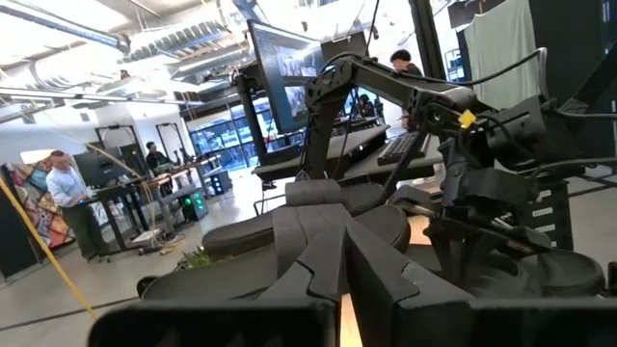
What depth does the camera see pixel (x=177, y=27) at? Tell me briefly.

I'd say 426.5 cm.

How far does the camera sit from pixel (x=559, y=122)? Tell me briefly.

I'd estimate 34.7 cm.

Give an estimate of the distance between pixel (x=177, y=27) and pixel (x=326, y=253). Tell me briefly.

About 502.1 cm.

Can you tell how far pixel (x=193, y=93) is from the camera? Tell me briefly.

Its depth is about 551.9 cm.

Tell me the distance between the camera and pixel (x=80, y=328). Tell me briefly.

Looks like 263.4 cm.

